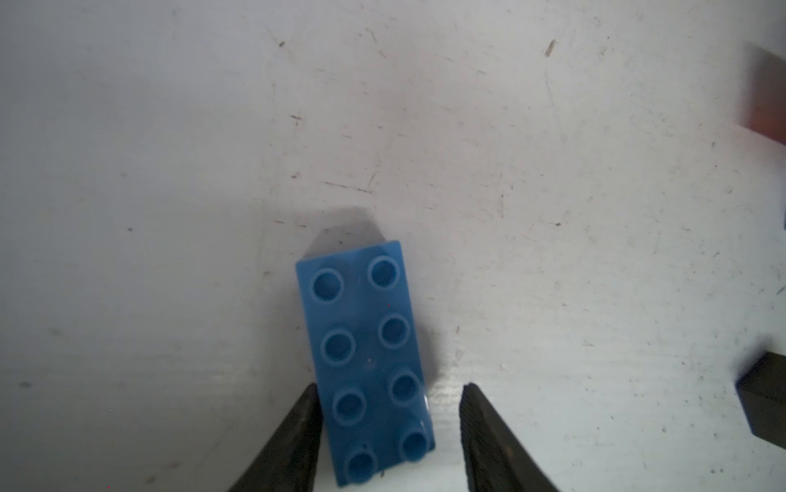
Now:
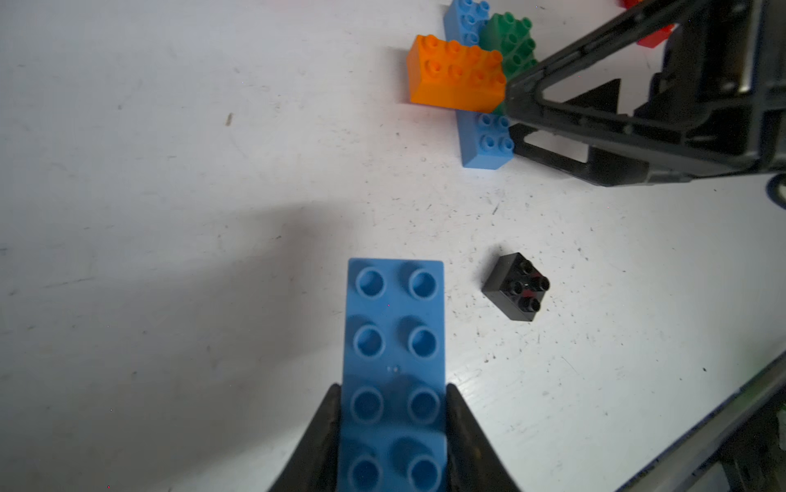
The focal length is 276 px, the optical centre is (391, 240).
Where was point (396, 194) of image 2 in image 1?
[687, 223]
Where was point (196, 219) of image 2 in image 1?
[485, 165]
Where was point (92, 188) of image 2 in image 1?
[395, 78]
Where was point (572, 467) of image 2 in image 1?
out of view
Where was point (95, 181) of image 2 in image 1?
[400, 69]
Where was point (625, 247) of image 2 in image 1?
out of view
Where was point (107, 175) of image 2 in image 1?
[414, 68]
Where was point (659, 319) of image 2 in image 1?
out of view
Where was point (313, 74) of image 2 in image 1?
[651, 25]
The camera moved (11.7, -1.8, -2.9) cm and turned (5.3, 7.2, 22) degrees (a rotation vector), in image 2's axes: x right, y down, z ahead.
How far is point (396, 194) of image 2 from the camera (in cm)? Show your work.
Same point in image 1: (687, 223)
Lens distortion: small
Corrected for the turn = (687, 223) rotated by (-5.3, -7.2, -22) degrees = (598, 158)
Parallax in x = 598 - 396 = 202 px
Pixels from centre = 598 - 391 = 207 px
Depth = (focal length * move right - pixels from centre * move ahead) / parallax = (276 * 11.7 - 207 * (-2.9)) / 202 = (3229.2 - (-600.3)) / 202 = 3829.5 / 202 = 19.0 cm
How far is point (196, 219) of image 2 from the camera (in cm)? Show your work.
Same point in image 1: (485, 165)
Lens distortion: small
Corrected for the turn = (485, 165) rotated by (-5.3, -7.2, -22) degrees = (419, 171)
Parallax in x = 419 - 196 = 223 px
Pixels from centre = 419 - 391 = 28 px
Depth = (focal length * move right - pixels from centre * move ahead) / parallax = (276 * 11.7 - 28 * (-2.9)) / 223 = (3229.2 - (-81.2)) / 223 = 3310.4 / 223 = 14.8 cm
